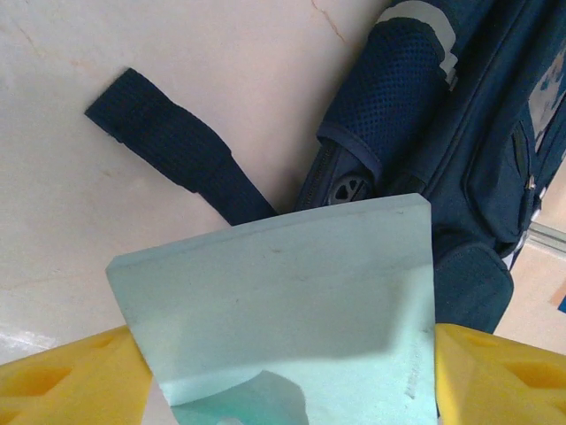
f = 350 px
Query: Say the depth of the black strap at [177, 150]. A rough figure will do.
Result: 143 mm
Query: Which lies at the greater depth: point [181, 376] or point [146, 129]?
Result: point [146, 129]
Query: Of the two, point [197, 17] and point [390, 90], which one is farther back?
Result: point [390, 90]
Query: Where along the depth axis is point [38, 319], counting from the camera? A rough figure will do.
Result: 143 mm
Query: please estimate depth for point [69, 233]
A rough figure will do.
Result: 138 mm
